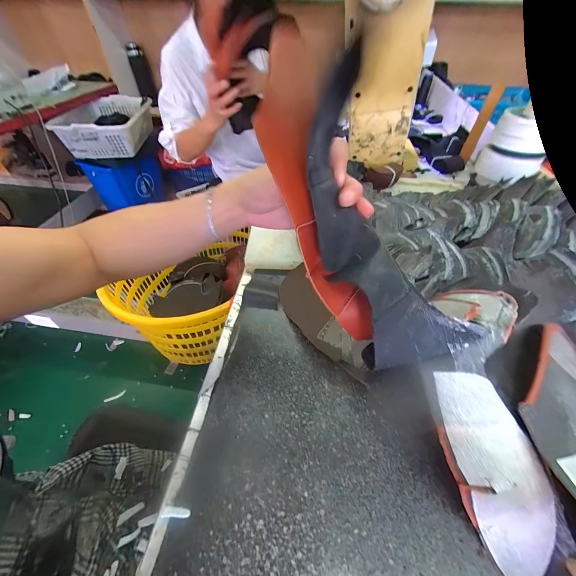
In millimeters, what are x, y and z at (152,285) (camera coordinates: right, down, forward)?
(-511, -8, 976)

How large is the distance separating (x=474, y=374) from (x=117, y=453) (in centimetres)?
44.6

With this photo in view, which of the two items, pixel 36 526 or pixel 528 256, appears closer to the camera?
pixel 36 526

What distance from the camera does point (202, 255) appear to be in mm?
1132

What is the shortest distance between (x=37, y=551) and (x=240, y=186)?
40.6 centimetres

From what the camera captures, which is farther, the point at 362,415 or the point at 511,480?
the point at 362,415

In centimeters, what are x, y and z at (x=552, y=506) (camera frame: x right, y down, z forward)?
(20.1, 16.6, 19.6)

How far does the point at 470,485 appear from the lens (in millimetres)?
192

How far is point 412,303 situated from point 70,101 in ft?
7.481

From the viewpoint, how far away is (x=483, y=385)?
206 millimetres

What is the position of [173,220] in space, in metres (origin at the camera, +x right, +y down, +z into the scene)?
(-0.132, -0.078, 0.298)

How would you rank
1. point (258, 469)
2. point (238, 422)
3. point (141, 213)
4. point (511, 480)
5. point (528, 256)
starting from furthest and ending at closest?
point (528, 256)
point (141, 213)
point (238, 422)
point (258, 469)
point (511, 480)

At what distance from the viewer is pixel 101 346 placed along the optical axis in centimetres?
127.5

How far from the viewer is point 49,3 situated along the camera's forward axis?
1.460 metres

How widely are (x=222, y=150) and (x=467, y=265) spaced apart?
1.017m

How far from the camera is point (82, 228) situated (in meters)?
0.281

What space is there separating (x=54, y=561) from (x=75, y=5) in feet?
7.143

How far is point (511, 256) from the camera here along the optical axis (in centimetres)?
35.0

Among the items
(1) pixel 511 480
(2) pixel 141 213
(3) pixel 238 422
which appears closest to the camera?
(1) pixel 511 480

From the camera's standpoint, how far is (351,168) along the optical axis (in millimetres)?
643

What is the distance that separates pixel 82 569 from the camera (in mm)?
251

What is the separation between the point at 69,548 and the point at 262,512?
0.713ft

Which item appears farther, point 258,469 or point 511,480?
point 258,469
